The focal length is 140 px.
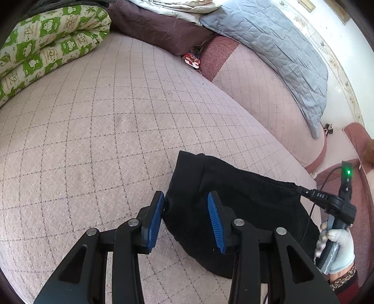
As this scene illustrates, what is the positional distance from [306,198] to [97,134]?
653 mm

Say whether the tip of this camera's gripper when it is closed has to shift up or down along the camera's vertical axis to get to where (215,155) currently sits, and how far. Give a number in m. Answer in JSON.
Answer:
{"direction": "up", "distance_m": 0.037}

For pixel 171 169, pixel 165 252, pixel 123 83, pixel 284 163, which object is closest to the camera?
pixel 165 252

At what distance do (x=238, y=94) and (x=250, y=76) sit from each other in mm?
82

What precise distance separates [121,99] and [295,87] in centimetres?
58.1

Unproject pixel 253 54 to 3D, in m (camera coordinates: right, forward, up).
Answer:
(0.249, 0.396, 0.381)

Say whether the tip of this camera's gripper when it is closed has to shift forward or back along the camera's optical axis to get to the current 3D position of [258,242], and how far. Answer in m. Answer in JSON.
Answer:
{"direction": "back", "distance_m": 0.074}

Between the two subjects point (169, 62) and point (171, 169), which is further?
point (169, 62)

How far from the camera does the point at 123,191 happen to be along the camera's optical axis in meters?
0.151

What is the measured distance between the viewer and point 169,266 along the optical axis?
5.09 inches

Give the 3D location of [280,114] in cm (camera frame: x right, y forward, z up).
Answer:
(37.4, 46.9, 17.0)

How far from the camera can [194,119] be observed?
28.1 cm

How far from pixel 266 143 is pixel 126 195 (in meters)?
0.419

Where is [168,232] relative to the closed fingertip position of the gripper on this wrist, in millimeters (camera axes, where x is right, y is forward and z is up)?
(-21, 22, -55)

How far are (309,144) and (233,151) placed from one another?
0.525 meters

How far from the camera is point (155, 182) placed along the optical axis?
0.179m

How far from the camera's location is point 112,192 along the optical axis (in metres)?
0.144

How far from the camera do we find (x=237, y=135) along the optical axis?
334 millimetres

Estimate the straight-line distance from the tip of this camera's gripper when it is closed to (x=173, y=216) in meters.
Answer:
0.035

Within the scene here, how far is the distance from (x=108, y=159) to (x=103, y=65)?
23.6 cm

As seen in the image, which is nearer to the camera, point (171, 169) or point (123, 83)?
point (171, 169)

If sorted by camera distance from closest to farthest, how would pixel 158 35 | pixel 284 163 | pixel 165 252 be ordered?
pixel 165 252
pixel 158 35
pixel 284 163

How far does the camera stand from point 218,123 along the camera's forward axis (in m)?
0.318

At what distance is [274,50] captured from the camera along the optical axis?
328 millimetres

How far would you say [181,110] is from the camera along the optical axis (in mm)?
276

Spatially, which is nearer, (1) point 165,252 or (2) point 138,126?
(1) point 165,252

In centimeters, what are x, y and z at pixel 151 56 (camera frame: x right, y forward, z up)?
(-10.2, 33.5, 28.9)
